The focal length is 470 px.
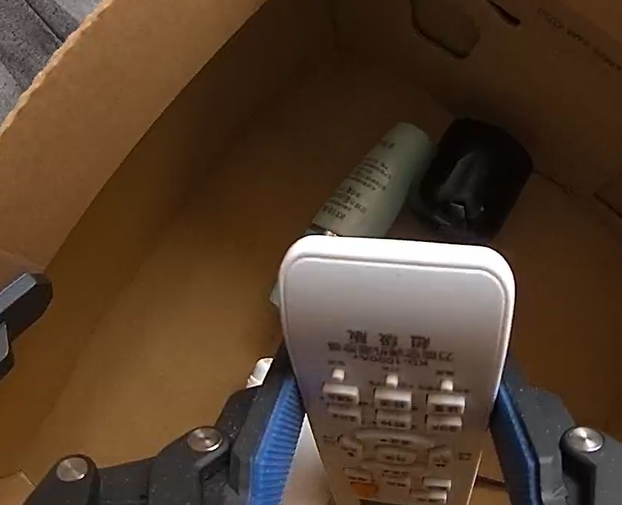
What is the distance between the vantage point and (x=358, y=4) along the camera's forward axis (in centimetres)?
16.6

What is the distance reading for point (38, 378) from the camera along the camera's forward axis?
0.574 ft

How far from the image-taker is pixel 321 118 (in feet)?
0.646

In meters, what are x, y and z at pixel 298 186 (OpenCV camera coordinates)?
(-0.005, -0.027, 0.195)

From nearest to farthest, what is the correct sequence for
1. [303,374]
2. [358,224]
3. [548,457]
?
[548,457], [303,374], [358,224]

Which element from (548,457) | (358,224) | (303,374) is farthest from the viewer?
(358,224)

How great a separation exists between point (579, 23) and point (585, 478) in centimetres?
11.4

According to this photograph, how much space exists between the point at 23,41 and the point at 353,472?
1.011 feet

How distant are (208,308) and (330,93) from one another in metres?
0.106

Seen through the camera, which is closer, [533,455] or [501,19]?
[533,455]

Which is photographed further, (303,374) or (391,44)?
(391,44)

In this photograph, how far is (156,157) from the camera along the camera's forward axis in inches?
6.31

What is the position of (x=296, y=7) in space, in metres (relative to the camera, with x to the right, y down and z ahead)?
(-0.008, -0.092, 0.159)

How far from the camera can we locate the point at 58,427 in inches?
7.86

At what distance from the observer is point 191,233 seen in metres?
0.200

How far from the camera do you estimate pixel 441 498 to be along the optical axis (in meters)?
0.127

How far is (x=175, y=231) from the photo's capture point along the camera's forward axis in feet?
0.658

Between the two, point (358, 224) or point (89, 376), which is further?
point (89, 376)

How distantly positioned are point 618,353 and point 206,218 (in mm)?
186

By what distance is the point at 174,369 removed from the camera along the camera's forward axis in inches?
7.60

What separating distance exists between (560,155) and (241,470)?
157 mm

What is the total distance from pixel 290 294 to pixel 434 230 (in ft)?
0.289

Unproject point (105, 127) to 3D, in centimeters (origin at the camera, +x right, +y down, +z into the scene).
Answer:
(-6.0, -3.4, 12.2)
